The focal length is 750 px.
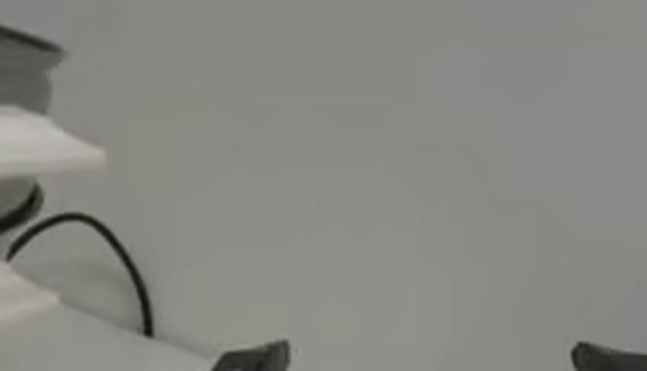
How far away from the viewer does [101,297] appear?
63.3 cm

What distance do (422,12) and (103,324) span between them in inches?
13.90

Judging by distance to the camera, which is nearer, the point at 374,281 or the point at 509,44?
the point at 509,44

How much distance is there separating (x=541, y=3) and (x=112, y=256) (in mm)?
390

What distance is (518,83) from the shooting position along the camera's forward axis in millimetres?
501

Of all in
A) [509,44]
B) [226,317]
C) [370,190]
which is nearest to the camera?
[509,44]

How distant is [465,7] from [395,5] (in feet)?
0.17

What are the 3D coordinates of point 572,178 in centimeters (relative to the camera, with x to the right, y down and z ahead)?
(16.9, -0.5, 49.0)

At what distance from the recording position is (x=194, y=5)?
0.59m

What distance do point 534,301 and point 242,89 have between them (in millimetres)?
268

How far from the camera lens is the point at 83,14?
0.63 meters

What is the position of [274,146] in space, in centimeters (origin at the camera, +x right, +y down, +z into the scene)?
(-3.5, -2.9, 57.1)

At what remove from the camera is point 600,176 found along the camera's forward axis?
48.3cm

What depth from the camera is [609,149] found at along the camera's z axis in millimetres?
480

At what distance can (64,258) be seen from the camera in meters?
0.65

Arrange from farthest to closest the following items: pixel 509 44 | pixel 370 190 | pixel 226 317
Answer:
pixel 226 317 > pixel 370 190 > pixel 509 44

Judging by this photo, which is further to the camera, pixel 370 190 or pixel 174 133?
pixel 174 133

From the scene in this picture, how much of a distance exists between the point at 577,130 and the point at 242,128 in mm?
250

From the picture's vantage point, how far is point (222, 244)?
0.59m

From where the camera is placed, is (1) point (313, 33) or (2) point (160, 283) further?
(2) point (160, 283)

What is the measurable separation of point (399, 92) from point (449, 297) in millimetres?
151

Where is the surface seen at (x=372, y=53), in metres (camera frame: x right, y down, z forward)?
(0.037, -0.096, 0.539)

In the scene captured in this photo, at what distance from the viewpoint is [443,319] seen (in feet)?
1.74
